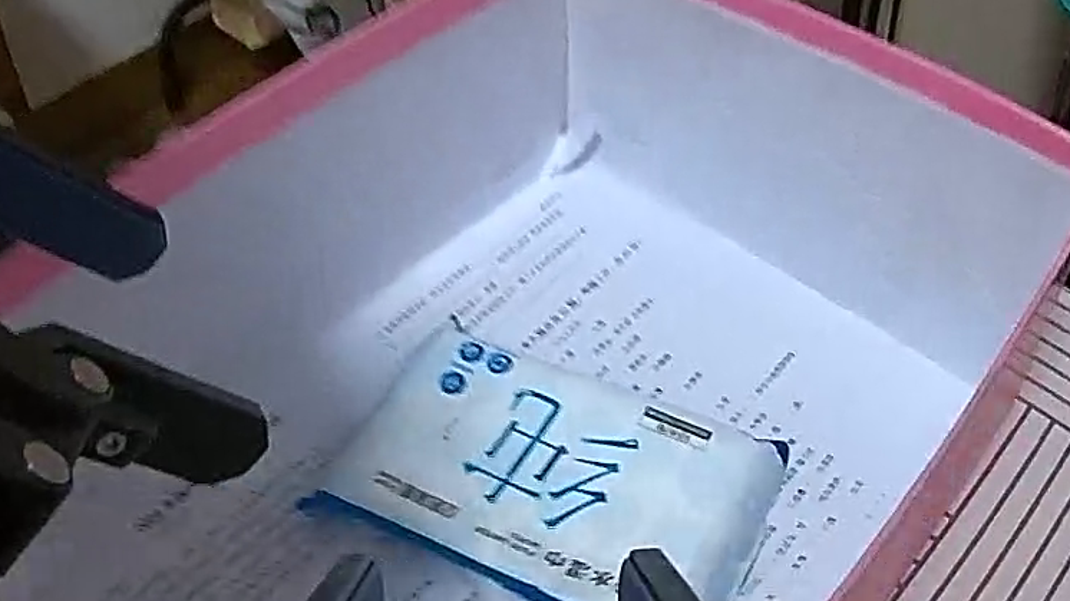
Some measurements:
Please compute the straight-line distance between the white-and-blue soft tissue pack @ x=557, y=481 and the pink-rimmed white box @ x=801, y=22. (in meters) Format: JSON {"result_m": 0.155}
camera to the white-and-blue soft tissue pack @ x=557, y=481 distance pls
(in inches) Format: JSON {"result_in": 11.9}
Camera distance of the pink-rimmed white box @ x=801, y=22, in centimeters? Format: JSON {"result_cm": 30.4}
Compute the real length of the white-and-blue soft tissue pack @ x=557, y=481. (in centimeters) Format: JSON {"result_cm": 11.9}
